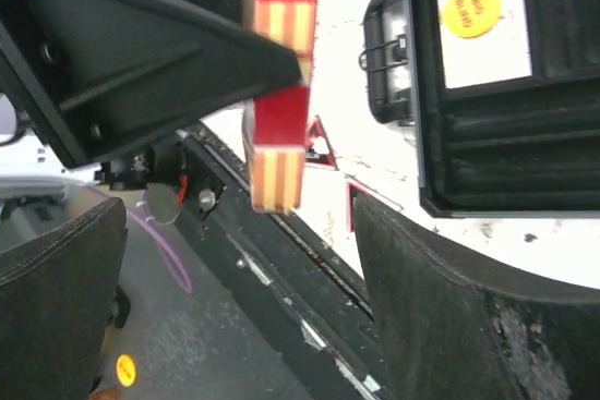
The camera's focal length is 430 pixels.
Compute the distance along the gripper's forward axis from the finger tips to the yellow button @ (472, 11). (Unit: millimetres)
~252 mm.

How far should the hand move laterally to line up with the yellow button @ (472, 11) in millimetres?
199 mm right.

